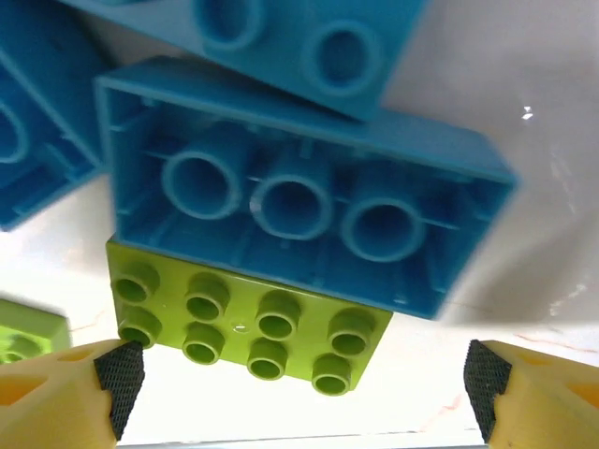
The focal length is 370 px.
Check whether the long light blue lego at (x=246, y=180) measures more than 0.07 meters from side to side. Nope.
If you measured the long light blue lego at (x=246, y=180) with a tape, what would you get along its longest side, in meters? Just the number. 0.063
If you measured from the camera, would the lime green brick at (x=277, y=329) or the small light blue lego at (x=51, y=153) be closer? small light blue lego
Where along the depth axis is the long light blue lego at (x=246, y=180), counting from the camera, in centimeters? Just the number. 6.7
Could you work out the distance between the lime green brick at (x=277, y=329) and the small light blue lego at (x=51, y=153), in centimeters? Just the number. 6.0
